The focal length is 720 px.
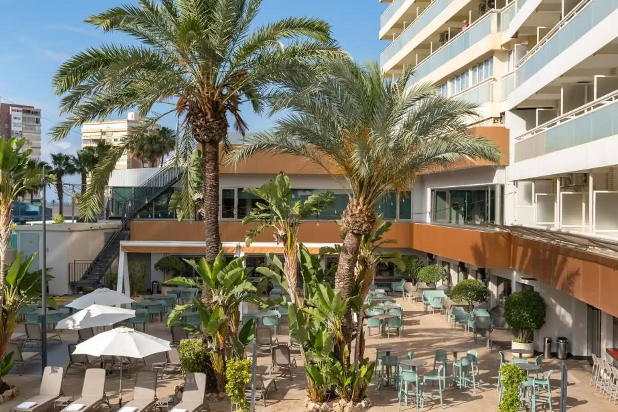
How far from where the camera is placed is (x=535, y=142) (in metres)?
22.7

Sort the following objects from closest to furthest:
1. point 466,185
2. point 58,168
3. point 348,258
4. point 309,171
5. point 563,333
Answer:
1. point 348,258
2. point 563,333
3. point 466,185
4. point 309,171
5. point 58,168

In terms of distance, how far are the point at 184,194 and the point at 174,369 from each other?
18.1 ft

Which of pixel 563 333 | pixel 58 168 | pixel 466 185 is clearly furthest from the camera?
pixel 58 168

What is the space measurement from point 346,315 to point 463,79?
19.4 meters

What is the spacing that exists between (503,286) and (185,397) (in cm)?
1767

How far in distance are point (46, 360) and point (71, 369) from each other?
796 mm

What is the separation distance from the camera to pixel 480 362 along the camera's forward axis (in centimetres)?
2340

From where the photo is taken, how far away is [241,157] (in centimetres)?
2154

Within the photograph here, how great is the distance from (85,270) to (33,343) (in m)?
14.4

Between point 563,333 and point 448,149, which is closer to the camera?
point 448,149

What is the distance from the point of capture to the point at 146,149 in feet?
233

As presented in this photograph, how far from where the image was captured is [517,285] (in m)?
27.8

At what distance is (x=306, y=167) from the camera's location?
3930cm

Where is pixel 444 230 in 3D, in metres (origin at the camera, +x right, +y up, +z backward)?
(5.82, -1.07, -30.74)

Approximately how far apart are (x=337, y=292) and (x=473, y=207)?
1483cm

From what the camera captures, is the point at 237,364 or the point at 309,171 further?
the point at 309,171

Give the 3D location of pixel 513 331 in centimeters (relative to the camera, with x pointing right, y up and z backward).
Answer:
(793, -485, -2764)

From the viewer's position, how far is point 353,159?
736 inches

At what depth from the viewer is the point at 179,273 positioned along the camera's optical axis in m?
38.6

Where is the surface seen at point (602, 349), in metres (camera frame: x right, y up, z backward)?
(9.17, -4.47, -22.18)

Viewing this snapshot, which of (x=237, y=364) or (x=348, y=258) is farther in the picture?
(x=348, y=258)

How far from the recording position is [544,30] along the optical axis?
2738 centimetres
